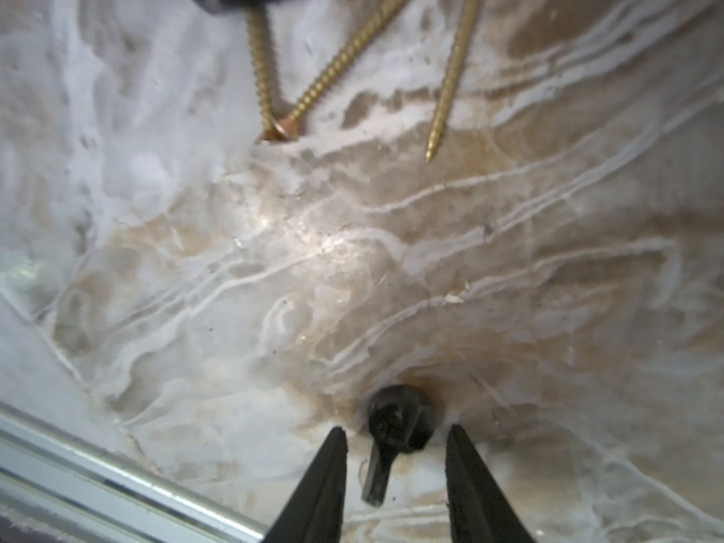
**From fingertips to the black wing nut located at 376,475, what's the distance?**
~0.4 in.

